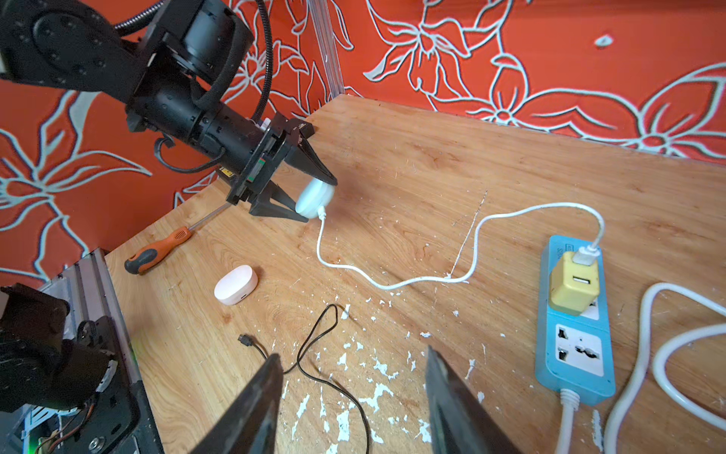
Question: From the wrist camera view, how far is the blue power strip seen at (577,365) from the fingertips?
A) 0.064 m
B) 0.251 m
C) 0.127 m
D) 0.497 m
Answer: B

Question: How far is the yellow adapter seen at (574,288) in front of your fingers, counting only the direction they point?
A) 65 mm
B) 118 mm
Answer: B

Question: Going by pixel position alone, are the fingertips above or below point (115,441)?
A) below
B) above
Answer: B

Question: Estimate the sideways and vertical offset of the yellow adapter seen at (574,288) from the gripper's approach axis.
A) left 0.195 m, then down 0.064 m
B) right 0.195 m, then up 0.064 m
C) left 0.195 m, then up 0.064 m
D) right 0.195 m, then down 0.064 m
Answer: D

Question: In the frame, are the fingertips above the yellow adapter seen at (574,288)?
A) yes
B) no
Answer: B

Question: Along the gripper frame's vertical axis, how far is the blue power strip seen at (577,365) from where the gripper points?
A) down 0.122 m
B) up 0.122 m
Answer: A

